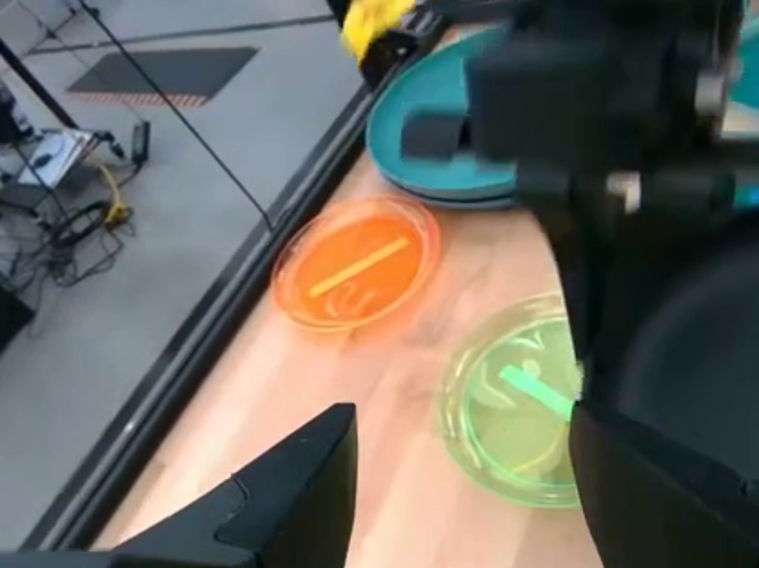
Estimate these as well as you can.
Q1. How deep is the lime green plate at [520, 400] relative to the fingertips, in the gripper's pointing direction?
A1. I'd say 26.0 centimetres.

Q2. Quick one: lateral offset from the jaws to the lime green plate at [520, 400]?
A2. 6.5 centimetres right, more or less.

